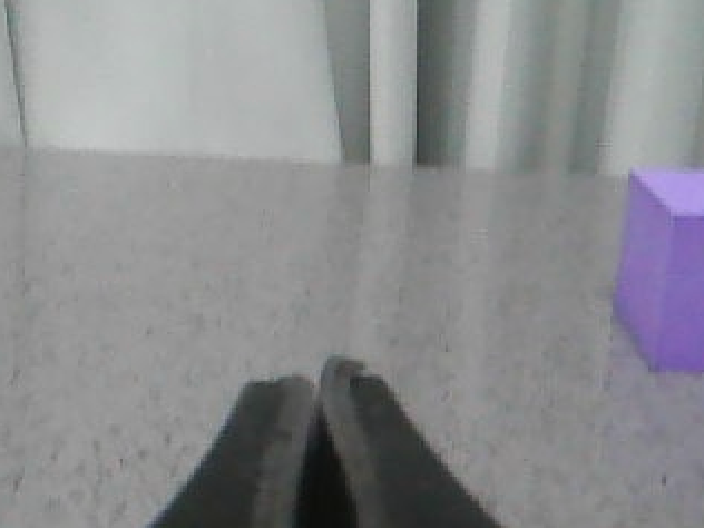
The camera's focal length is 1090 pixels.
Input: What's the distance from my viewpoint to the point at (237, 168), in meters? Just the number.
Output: 0.641
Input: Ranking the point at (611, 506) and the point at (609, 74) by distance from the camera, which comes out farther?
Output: point at (609, 74)
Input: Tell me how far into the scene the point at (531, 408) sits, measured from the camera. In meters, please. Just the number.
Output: 0.376
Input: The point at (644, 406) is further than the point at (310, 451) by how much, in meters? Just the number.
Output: 0.278
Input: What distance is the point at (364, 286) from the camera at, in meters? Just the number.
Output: 0.474
